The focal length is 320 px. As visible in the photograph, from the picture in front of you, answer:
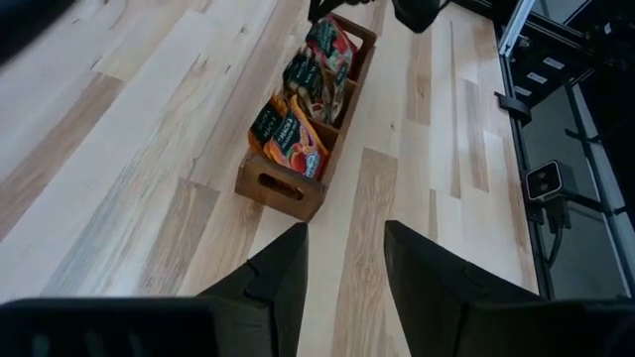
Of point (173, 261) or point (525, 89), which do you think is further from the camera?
point (525, 89)

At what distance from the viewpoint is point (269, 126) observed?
0.273m

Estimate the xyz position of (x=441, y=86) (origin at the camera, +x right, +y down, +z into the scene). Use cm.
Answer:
(18.6, -14.5, 49.2)

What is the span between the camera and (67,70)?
316 millimetres

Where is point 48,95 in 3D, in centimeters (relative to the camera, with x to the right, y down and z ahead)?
(-25.5, -8.1, 29.9)

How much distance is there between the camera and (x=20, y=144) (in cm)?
27.0

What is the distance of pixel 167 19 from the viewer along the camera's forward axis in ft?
1.277

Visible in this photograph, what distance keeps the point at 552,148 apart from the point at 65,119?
2.470 meters

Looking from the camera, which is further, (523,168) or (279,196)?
(523,168)

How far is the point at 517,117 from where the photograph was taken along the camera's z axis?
0.513 m

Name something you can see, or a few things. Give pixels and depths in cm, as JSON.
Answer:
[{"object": "wooden tray", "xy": [273, 183], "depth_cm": 28.6}]

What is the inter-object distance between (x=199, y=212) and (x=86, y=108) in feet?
0.496

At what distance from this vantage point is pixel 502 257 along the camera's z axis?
36.7 cm

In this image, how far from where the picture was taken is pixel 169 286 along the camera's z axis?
253 mm

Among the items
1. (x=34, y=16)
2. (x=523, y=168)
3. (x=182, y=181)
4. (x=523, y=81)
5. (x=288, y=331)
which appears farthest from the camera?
(x=523, y=81)

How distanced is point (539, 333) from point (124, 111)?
1.188 feet

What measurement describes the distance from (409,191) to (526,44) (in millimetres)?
546

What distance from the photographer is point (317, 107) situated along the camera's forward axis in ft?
1.021
